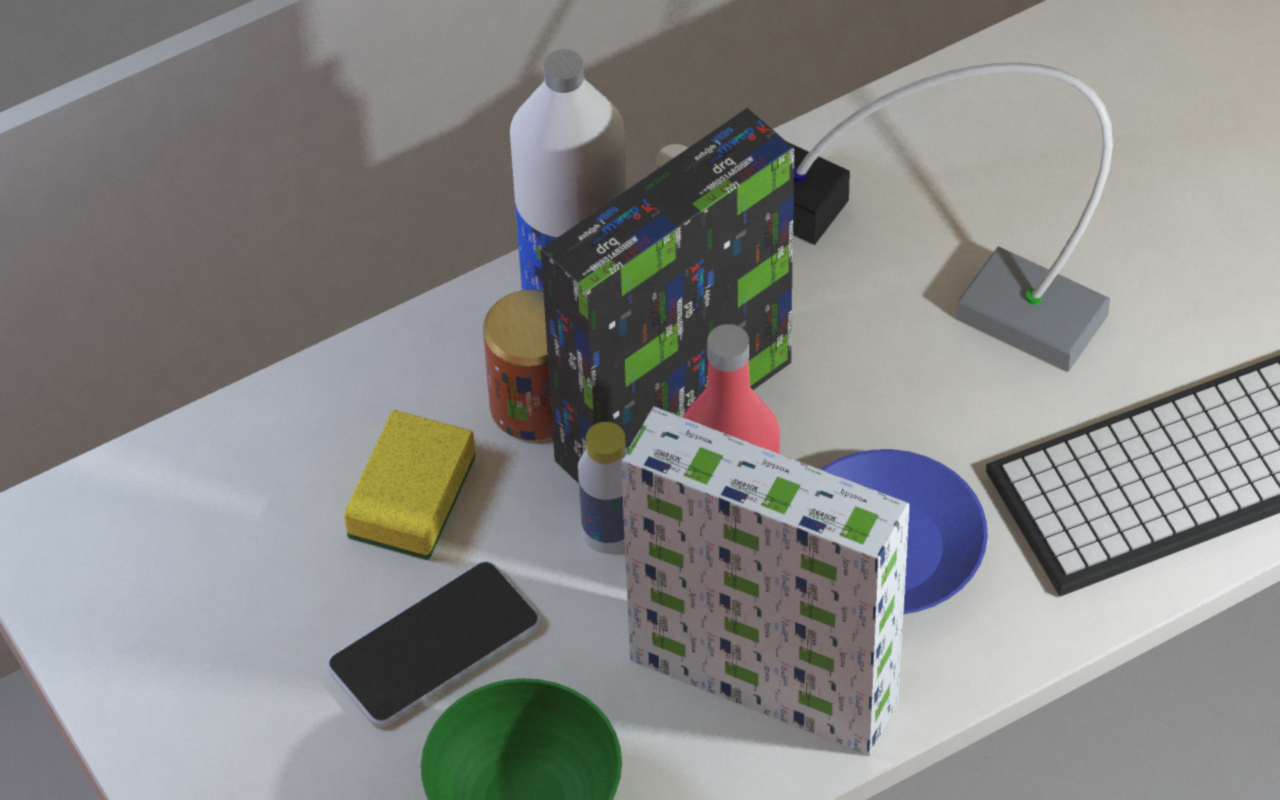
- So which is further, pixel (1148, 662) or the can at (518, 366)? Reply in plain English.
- Given pixel (1148, 662) and the can at (518, 366), the farther one from the lens is pixel (1148, 662).
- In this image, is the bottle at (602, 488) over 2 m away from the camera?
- Yep.
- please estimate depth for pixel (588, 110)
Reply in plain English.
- Seen from the camera, pixel (588, 110) lies at a depth of 3.13 m.
